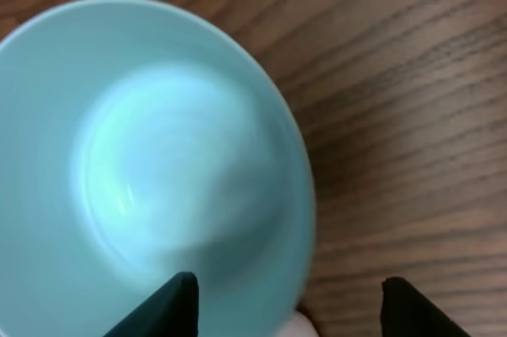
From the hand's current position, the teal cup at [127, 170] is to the left.
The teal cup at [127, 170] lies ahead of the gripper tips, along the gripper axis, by 0.074 m.
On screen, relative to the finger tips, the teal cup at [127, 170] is higher.
